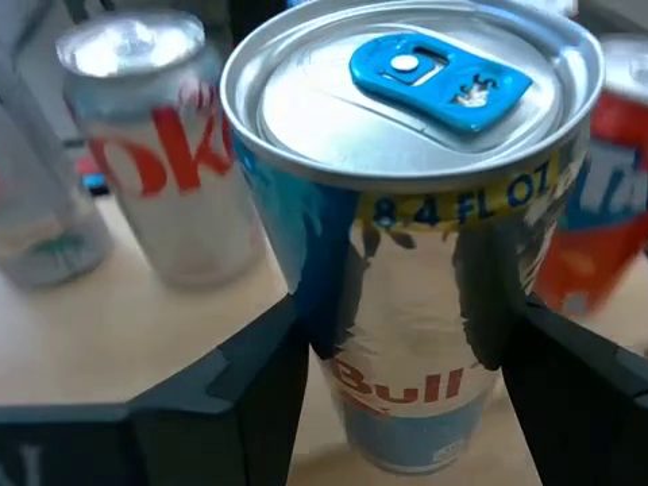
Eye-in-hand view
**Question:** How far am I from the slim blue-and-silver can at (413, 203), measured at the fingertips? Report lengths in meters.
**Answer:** I estimate 0.058 meters.

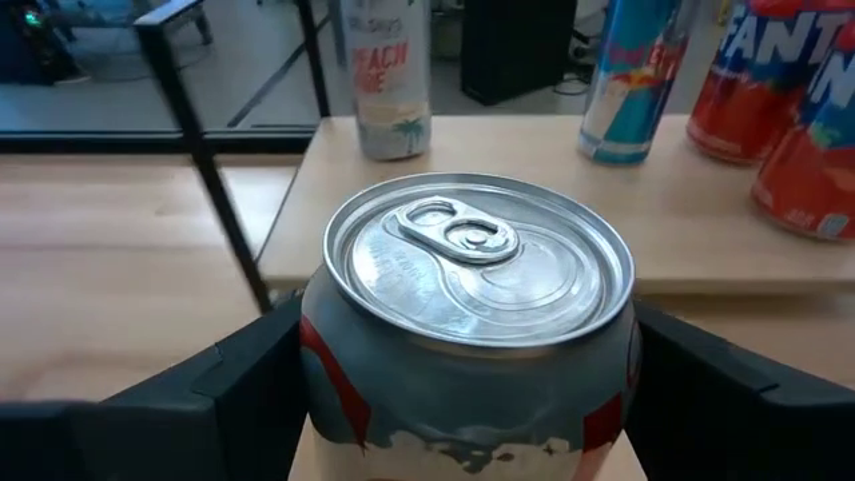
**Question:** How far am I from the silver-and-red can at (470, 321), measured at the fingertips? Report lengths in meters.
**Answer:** I estimate 0.045 meters.

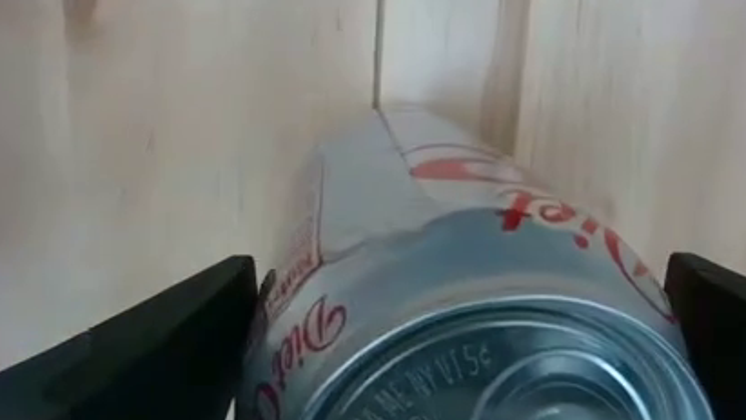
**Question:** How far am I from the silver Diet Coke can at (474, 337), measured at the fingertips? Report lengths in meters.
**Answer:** I estimate 0.034 meters.

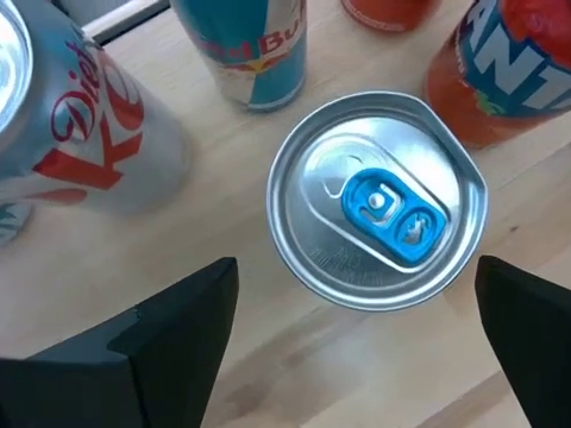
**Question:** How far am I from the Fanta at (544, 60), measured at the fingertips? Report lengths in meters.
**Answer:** I estimate 0.094 meters.

